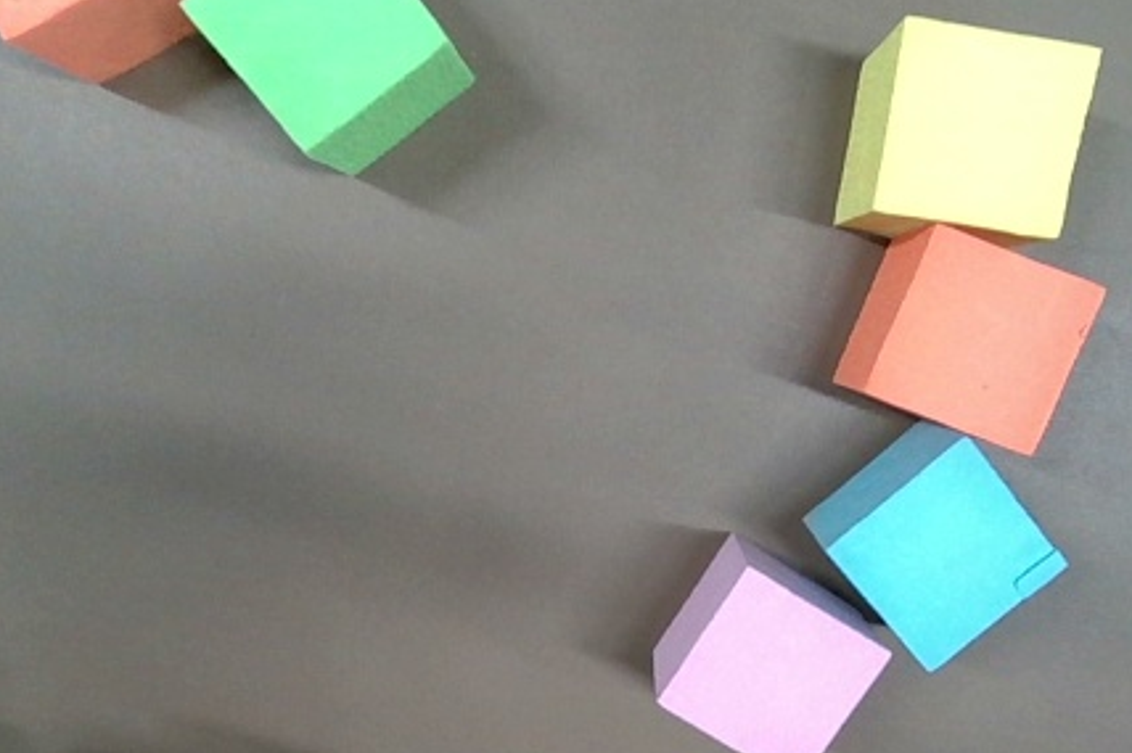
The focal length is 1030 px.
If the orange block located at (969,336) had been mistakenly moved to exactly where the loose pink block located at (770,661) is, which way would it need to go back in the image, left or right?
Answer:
Right
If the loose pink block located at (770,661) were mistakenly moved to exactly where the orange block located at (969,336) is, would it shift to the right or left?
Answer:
Right
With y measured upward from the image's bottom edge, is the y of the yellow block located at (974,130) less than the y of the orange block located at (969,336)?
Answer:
No
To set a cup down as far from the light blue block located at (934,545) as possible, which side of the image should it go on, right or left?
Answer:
Left
